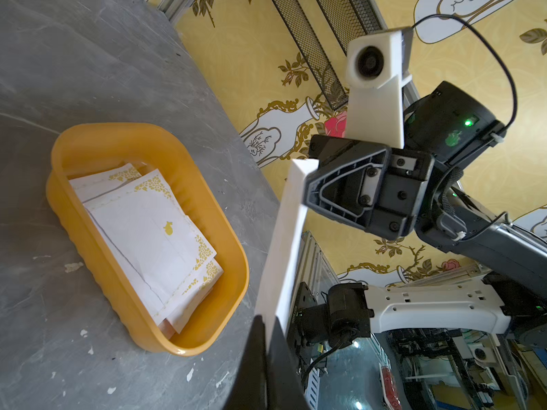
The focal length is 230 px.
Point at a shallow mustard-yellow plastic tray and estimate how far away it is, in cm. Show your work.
Pixel: (92, 148)
Endpoints: (86, 124), (215, 339)
Span in pixels = sqrt((215 - 86)**2 + (339 - 124)**2) = 251 px
Real span ~ 23.9 cm
Distance from the camera = focal length * real span / span in pixels = 230 * 23.9 / 251 = 21.9 cm
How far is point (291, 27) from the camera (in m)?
0.53
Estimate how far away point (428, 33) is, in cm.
50.7
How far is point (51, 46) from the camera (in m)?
0.30
